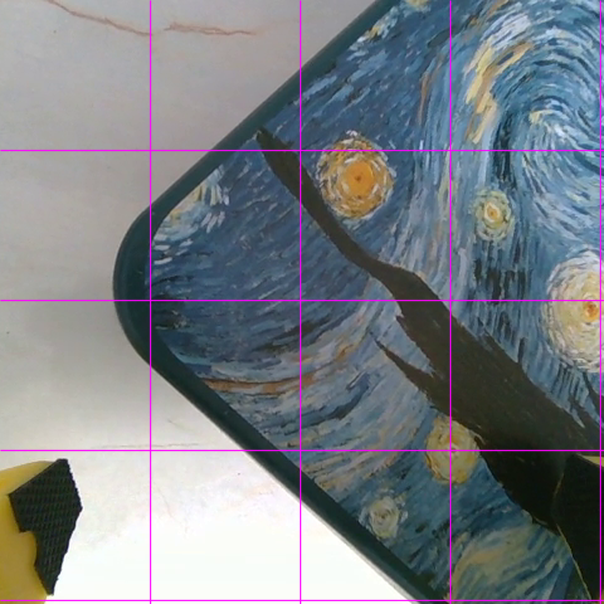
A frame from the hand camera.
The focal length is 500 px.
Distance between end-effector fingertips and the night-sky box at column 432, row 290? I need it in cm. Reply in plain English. Around 4.5 cm to the night-sky box at column 432, row 290.
